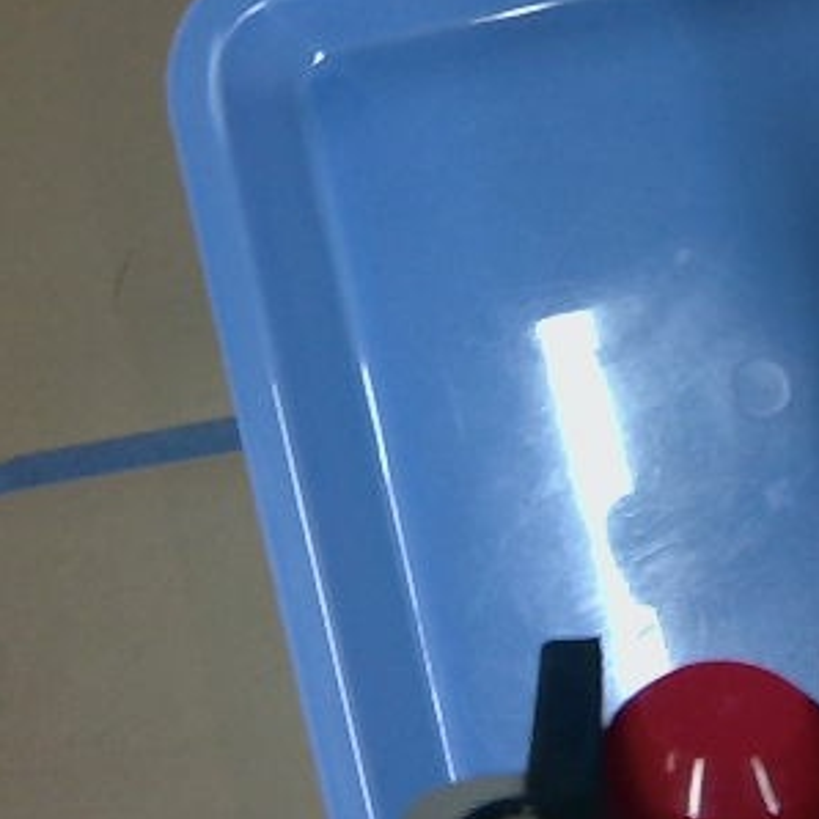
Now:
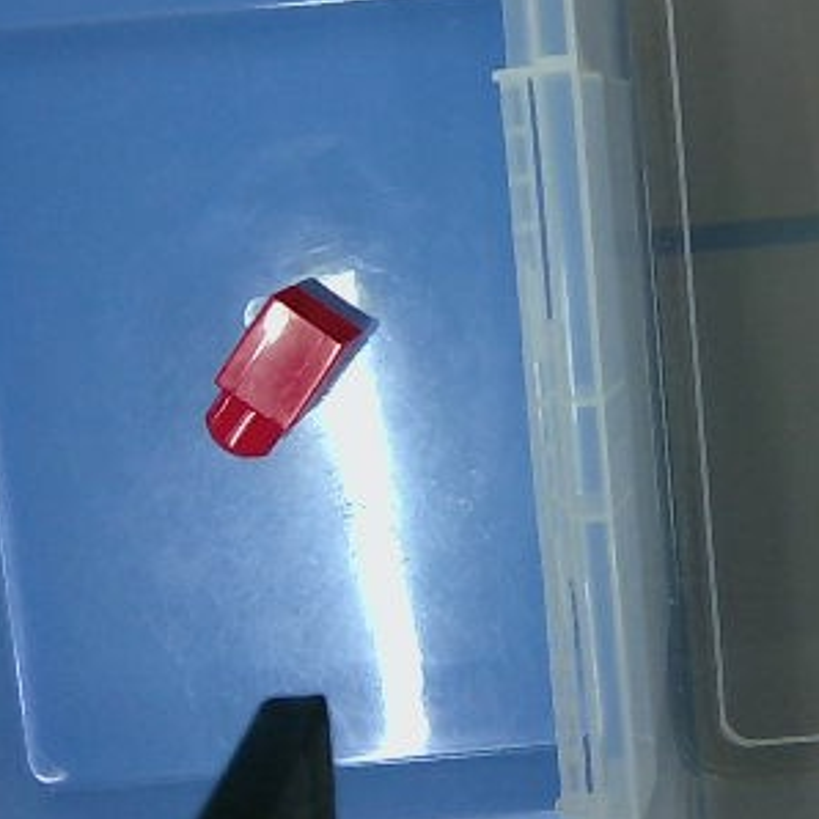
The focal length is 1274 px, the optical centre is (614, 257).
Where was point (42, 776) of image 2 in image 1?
out of view
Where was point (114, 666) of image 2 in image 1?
out of view
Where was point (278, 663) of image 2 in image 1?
out of view
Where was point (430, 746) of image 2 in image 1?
out of view
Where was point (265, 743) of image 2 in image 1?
on the gripper
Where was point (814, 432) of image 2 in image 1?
out of view
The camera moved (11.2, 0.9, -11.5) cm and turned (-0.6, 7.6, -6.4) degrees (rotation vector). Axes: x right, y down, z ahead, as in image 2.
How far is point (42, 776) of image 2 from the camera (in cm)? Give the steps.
Same point in image 1: out of view, so can't triangulate
Depth ≈ 47.6 cm
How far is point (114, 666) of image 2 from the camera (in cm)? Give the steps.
Same point in image 1: out of view, so can't triangulate
Depth ≈ 47.6 cm
